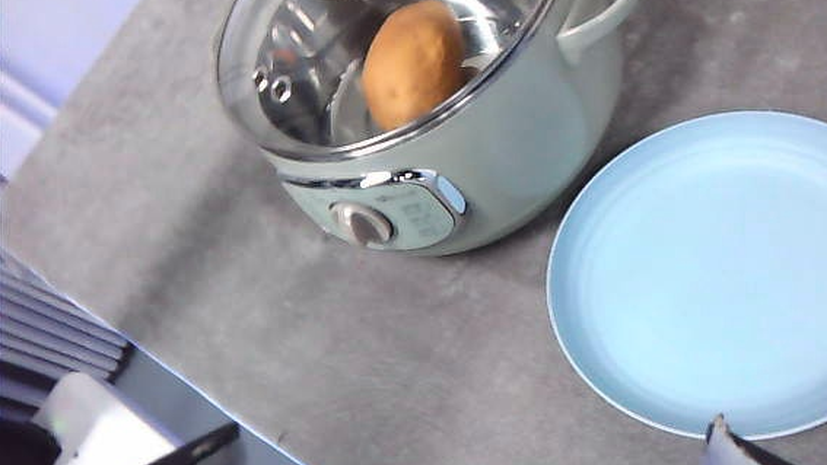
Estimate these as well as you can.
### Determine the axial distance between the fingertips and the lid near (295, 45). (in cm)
37.4

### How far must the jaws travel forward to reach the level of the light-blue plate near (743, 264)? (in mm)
251

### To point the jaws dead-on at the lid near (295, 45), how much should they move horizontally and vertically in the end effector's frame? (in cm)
12.3 to the left, 8.0 up

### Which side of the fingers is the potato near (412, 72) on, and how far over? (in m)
0.040 to the left

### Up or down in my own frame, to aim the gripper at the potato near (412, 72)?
up

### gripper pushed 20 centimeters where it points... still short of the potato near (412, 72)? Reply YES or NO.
YES

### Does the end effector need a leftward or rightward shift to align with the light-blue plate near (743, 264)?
right

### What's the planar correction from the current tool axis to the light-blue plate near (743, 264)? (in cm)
15.5 to the right, 3.9 down

